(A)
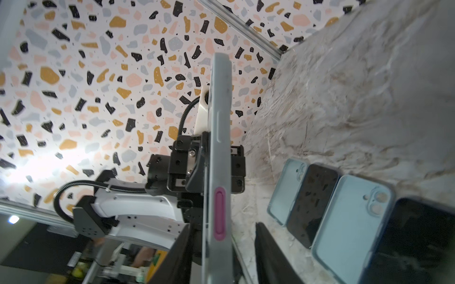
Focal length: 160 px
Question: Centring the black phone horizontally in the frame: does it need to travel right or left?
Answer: Left.

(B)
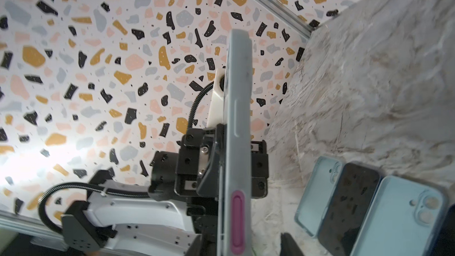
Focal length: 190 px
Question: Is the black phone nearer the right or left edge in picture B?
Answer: Right.

